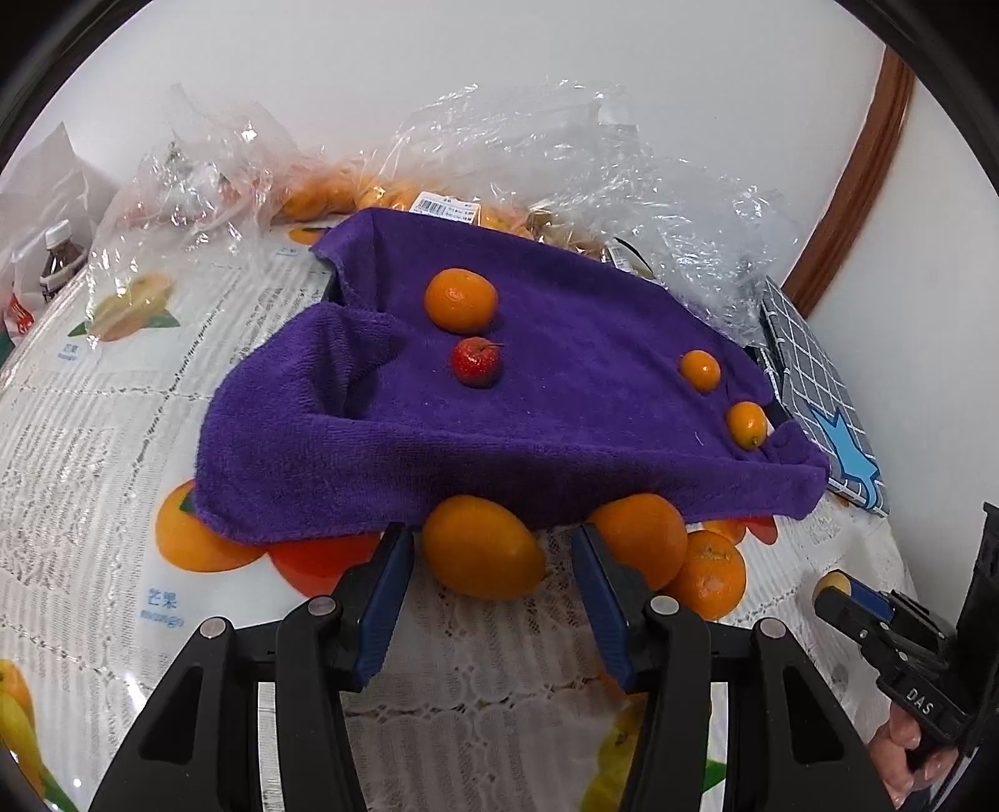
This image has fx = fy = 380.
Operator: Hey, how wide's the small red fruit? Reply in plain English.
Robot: It's about 24 mm across.
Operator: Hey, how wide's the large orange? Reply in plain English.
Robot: It's about 41 mm across.
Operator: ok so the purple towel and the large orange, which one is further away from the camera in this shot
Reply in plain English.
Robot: The purple towel lies farther out.
